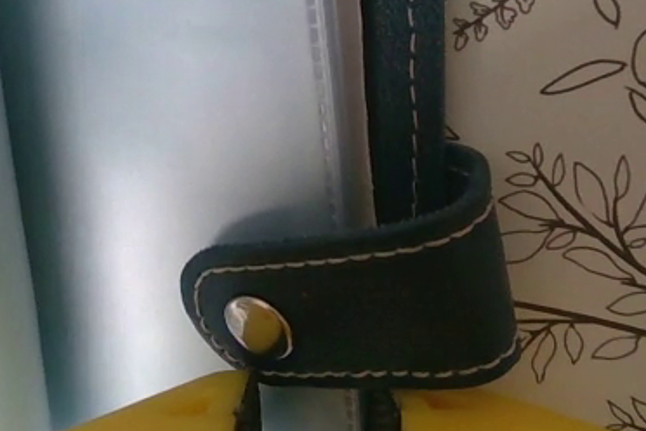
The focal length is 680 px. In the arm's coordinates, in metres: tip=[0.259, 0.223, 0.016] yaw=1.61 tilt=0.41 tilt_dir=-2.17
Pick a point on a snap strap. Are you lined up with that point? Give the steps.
Snap strap: pixel (360, 287)
Where the gripper would land: (317, 398)
Error right in the picture ≈ 0.010 m
Error up in the picture ≈ 0.023 m
Picture right, in the arm's axes = (cos(yaw), sin(yaw)) = (cos(1.61), sin(1.61)) = (-0.039, 0.999)
Picture up, in the arm's axes = (-sin(yaw), cos(yaw)) = (-0.999, -0.039)
Move = error right × picture right + error up × picture up = 0.010 × (-0.039, 0.999) + 0.023 × (-0.999, -0.039) = (-0.023, 0.009) m
Goal = tip + move = (0.259, 0.223) + (-0.023, 0.009) = (0.236, 0.232) m
Length of the move = √((-0.023)² + 0.009²) = 0.025 m
Lined up (within 0.02 m)? 0.025 ≥ 0.02, so no
